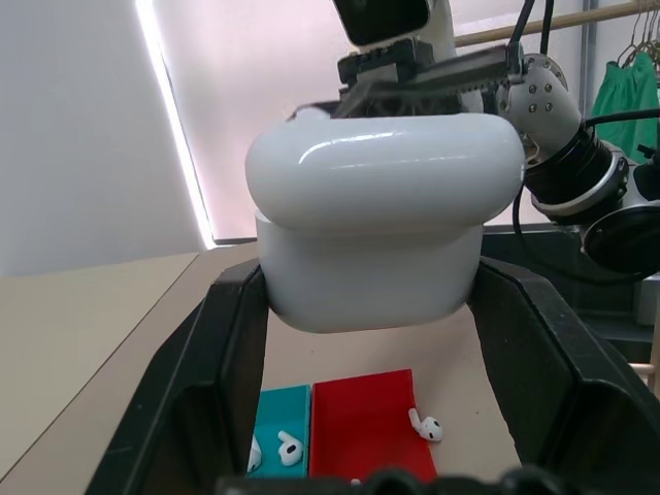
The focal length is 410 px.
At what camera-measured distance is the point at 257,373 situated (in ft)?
0.272

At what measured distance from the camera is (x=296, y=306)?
0.092 m

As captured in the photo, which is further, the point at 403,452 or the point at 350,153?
the point at 403,452

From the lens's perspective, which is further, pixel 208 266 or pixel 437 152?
pixel 208 266

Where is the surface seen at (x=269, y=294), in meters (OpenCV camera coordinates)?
(-0.014, 0.010, 0.094)

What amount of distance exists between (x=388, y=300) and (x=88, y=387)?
40.1 centimetres

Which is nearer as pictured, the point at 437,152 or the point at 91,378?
the point at 437,152

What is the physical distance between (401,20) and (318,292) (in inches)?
5.39

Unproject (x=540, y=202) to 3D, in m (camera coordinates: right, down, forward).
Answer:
(0.156, -0.035, 0.297)

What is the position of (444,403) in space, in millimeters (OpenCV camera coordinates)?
(82, 110, 288)

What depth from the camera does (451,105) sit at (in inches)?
6.00

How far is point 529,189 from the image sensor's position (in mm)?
295

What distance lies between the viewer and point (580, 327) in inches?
2.56

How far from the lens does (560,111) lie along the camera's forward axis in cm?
25.0

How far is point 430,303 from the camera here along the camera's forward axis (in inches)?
3.60

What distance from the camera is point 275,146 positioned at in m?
0.070

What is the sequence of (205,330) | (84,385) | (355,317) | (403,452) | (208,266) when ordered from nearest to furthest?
(205,330), (355,317), (403,452), (84,385), (208,266)

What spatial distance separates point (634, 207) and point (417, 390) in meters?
0.198

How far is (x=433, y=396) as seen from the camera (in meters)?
0.297

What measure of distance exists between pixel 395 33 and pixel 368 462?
23.9cm

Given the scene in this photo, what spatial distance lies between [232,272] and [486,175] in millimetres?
56

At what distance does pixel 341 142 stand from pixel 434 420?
0.244 m

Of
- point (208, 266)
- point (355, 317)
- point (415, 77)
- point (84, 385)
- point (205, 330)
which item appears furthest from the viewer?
point (208, 266)
